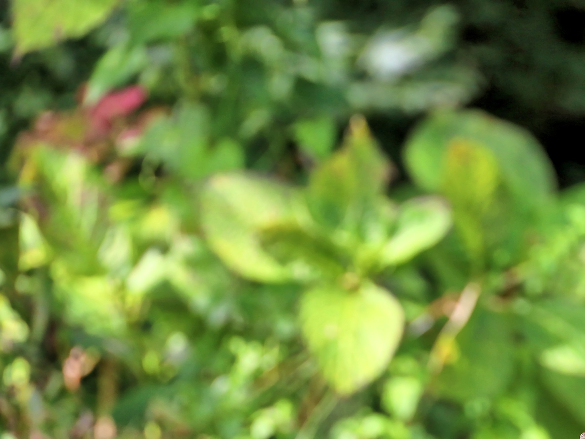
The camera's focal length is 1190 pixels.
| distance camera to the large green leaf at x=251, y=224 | 1162 millimeters |
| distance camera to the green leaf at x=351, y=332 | 1091 millimeters |
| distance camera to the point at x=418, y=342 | 1257 millimeters |
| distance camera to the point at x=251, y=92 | 1273 millimeters |
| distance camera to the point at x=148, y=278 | 1209 millimeters |
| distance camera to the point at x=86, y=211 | 1171 millimeters |
